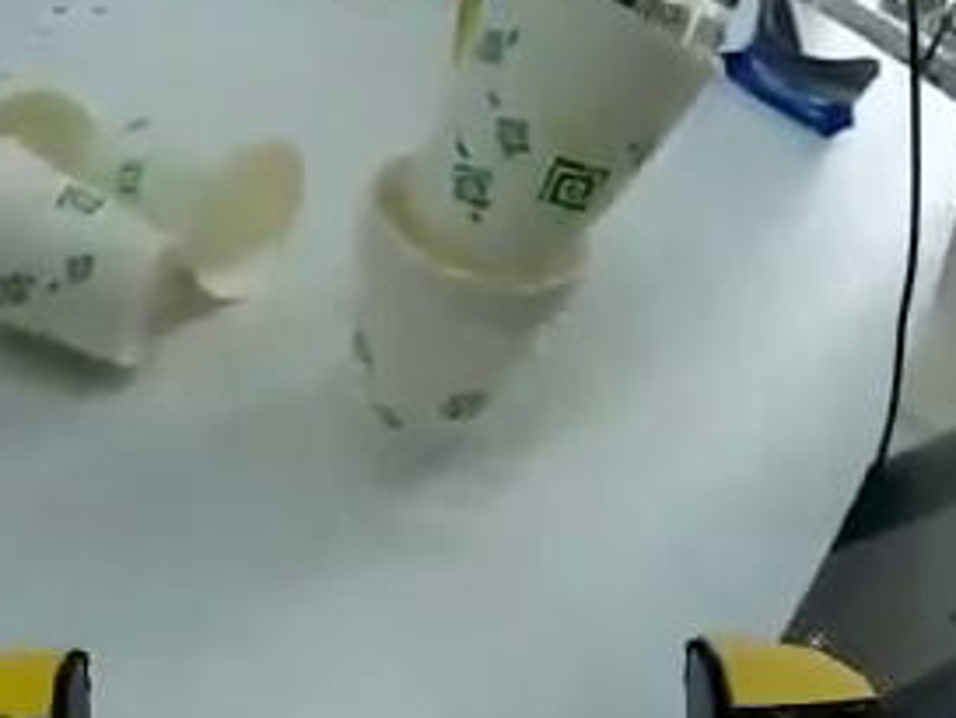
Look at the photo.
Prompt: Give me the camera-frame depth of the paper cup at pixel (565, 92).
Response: Roughly 183 millimetres

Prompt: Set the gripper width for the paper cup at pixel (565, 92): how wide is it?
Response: Roughly 59 millimetres

